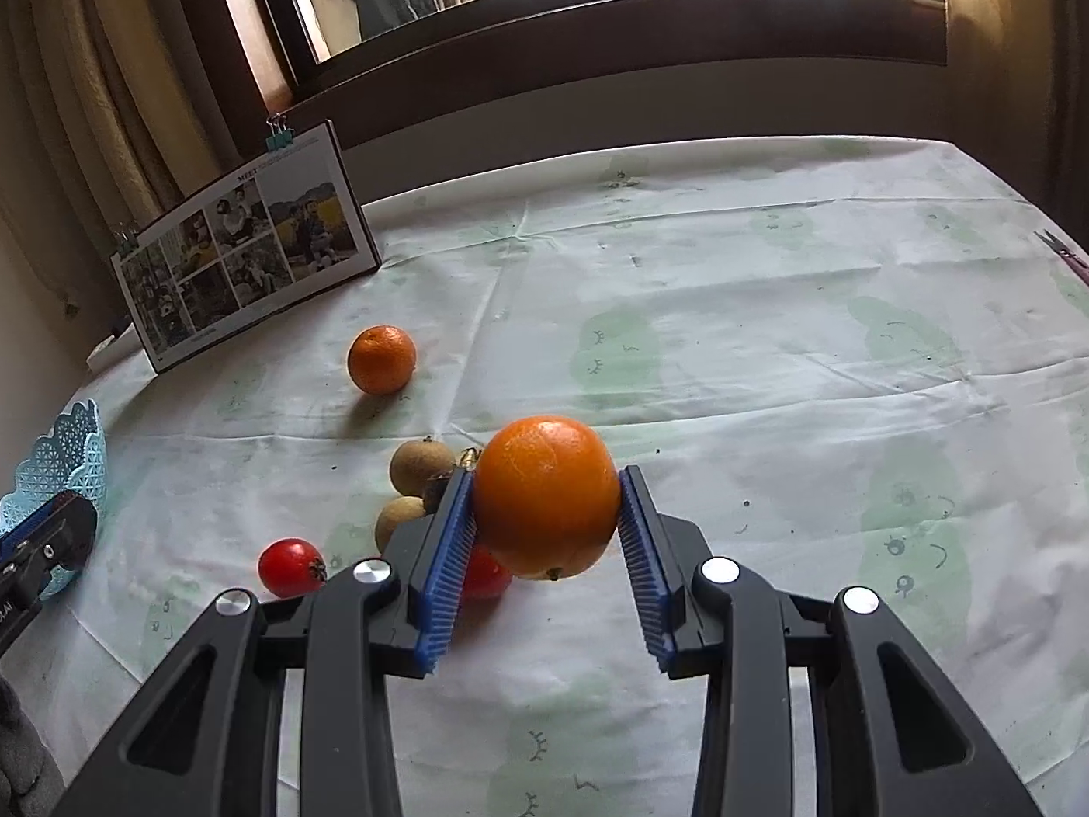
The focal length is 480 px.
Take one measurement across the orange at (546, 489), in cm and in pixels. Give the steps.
Real size: about 3.9 cm
Opposite edges: (546, 415), (546, 578)
Size in the image = 578 - 415 = 163 px
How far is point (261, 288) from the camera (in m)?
0.385
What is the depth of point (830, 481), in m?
0.152
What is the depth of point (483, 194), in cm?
42.8
